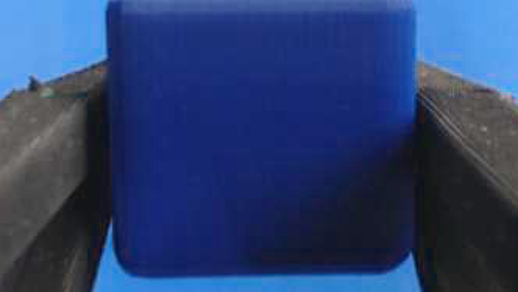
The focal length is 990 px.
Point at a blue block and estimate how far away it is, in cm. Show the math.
Location: (261, 114)
Edges: (108, 120), (414, 120)
Size in pixels = 414 - 108 = 306 px
Real size ~ 4.2 cm
Depth = focal length * real size / size in pixels = 990 * 4.2 / 306 = 13.6 cm
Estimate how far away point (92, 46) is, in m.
0.457
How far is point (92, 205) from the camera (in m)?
0.149
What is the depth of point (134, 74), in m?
0.133
